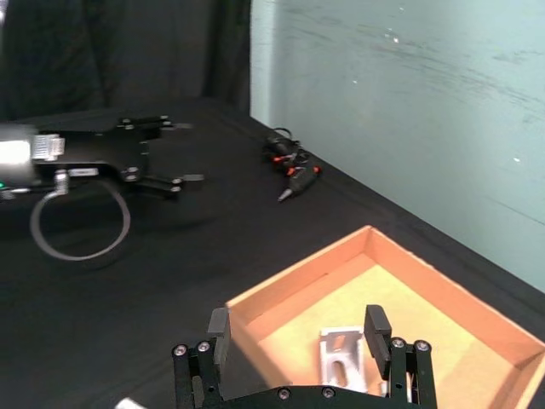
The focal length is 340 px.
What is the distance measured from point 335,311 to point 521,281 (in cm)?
24.7

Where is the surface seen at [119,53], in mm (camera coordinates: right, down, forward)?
(-349, -349, 762)

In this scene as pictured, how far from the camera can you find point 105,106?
2.654 feet

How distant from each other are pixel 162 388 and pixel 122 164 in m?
0.20

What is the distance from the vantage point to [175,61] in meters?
0.83

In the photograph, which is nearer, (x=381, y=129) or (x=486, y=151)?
(x=486, y=151)

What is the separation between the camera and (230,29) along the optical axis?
0.90m

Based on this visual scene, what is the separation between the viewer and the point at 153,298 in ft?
1.09

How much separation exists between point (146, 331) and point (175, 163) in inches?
12.24

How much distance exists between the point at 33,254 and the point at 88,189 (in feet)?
0.42

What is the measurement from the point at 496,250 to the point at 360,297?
1.617 feet

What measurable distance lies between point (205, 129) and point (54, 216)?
0.34 metres

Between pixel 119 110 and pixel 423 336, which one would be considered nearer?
pixel 423 336

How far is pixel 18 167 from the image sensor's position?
0.29m

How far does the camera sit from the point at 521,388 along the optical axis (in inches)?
10.31

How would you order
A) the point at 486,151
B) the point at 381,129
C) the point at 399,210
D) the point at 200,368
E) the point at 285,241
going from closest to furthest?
the point at 200,368 < the point at 285,241 < the point at 399,210 < the point at 486,151 < the point at 381,129

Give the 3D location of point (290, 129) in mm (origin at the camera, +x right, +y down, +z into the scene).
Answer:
(62, -246, 1097)

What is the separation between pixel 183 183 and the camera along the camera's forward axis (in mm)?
337

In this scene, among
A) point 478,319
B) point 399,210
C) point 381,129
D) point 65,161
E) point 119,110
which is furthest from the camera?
point 381,129

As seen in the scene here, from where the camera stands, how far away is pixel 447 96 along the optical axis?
2.201 feet

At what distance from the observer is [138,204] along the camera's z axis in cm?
45.0

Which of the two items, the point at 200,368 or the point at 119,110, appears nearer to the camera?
the point at 200,368

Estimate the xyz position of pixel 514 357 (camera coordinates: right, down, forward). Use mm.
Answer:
(226, 141, 309)
